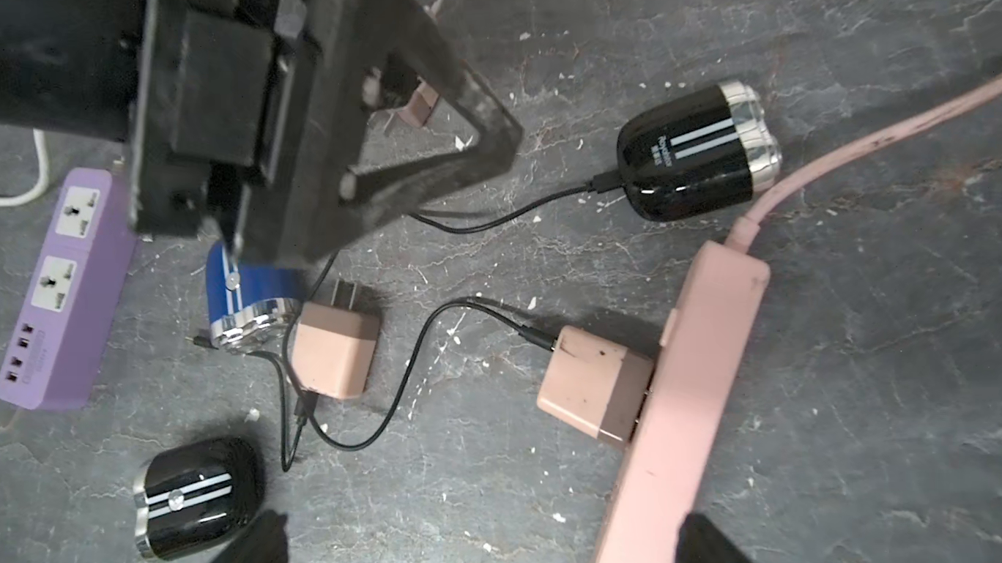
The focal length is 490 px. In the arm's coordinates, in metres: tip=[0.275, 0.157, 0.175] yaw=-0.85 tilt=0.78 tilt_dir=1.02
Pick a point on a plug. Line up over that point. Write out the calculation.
Plug: pixel (335, 336)
Where the gripper would land: (584, 454)
Gap right in the image ~ -0.130 m
Gap up in the image ~ 0.056 m
Image right, in the arm's axes = (cos(yaw), sin(yaw)) = (cos(-0.85), sin(-0.85)) = (0.660, -0.751)
Image up, in the arm's axes = (-sin(yaw), cos(yaw)) = (0.751, 0.660)
Move = gap right * image right + gap up * image up = -0.130 * (0.660, -0.751) + 0.056 * (0.751, 0.660) = (-0.044, 0.135) m
Target = tip + move = (0.275, 0.157) + (-0.044, 0.135) = (0.231, 0.292) m
Distance to move = sqrt((-0.044)**2 + 0.135**2) = 0.142 m
Lined up to begin with (within 0.02 m)? 0.142 >= 0.02, so no
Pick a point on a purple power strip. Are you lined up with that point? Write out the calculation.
Purple power strip: pixel (52, 360)
Where the gripper would land: (584, 454)
Gap right in the image ~ -0.343 m
Gap up in the image ~ 0.047 m
Image right, in the arm's axes = (cos(yaw), sin(yaw)) = (cos(-0.85), sin(-0.85)) = (0.660, -0.751)
Image up, in the arm's axes = (-sin(yaw), cos(yaw)) = (0.751, 0.660)
Move = gap right * image right + gap up * image up = -0.343 * (0.660, -0.751) + 0.047 * (0.751, 0.660) = (-0.191, 0.289) m
Target = tip + move = (0.275, 0.157) + (-0.191, 0.289) = (0.084, 0.446) m
Distance to move = sqrt((-0.191)**2 + 0.289**2) = 0.346 m
Lined up (within 0.02 m)? 0.346 >= 0.02, so no
